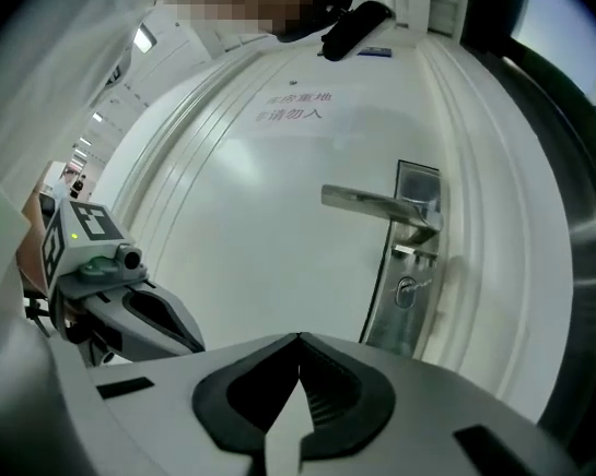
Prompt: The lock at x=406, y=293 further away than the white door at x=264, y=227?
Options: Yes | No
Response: No

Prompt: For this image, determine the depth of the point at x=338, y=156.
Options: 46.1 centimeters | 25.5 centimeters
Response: 25.5 centimeters

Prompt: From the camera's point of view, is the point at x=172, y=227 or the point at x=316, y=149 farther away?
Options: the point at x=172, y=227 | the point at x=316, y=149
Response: the point at x=172, y=227

